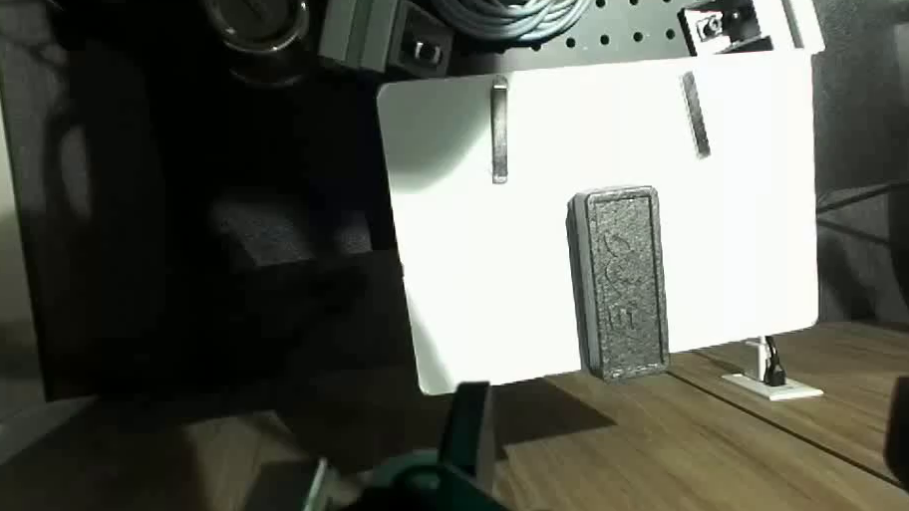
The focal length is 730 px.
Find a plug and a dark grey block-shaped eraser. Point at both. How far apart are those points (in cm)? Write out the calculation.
Plug: pixel (773, 385), depth ≈ 108.6 cm
Dark grey block-shaped eraser: pixel (628, 279), depth ≈ 48.7 cm
Offset in the image plane ≈ 29.4 cm
Depth offset = 108.6 − 48.7 = 59.9 cm
Straight-line distance = √(offset in the image plane² + depth offset²) = √(29.4² + 59.9²) = 66.7 cm
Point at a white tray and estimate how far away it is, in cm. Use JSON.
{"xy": [473, 290], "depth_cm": 47.5}
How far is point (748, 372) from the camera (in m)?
1.171
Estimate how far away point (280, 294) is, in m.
1.272
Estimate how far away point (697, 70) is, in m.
0.495
